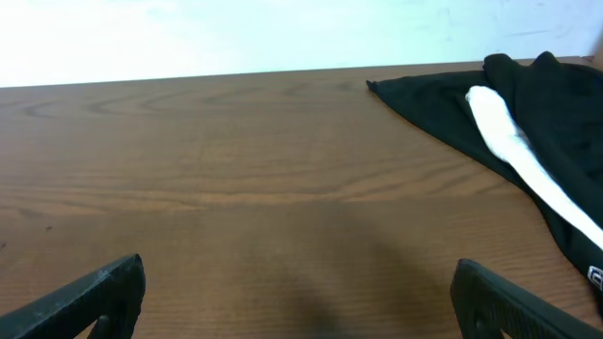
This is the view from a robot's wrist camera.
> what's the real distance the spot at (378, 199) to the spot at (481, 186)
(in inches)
I get 4.5in.
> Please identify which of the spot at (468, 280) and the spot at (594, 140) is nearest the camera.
The spot at (468, 280) is nearer the lens.
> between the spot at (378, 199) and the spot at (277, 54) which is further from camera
The spot at (277, 54) is deeper.
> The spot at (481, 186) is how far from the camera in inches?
About 13.2in from the camera.
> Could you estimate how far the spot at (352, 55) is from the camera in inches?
22.9in, roughly.
